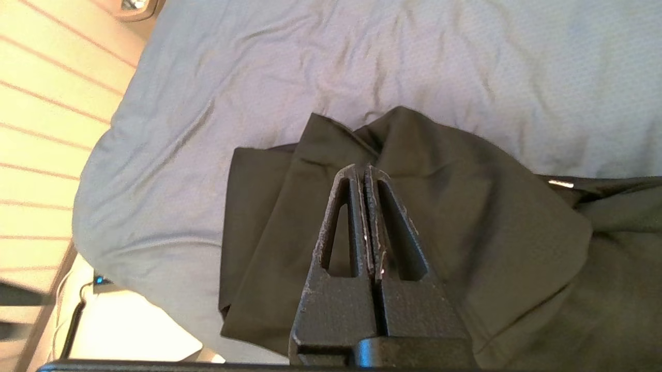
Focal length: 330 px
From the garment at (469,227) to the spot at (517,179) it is 64mm.
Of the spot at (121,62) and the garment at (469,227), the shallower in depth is the garment at (469,227).
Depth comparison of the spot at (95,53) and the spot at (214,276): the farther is the spot at (95,53).
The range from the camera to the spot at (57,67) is 1058mm.
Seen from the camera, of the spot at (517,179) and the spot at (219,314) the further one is the spot at (219,314).
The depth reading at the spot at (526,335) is 258mm.
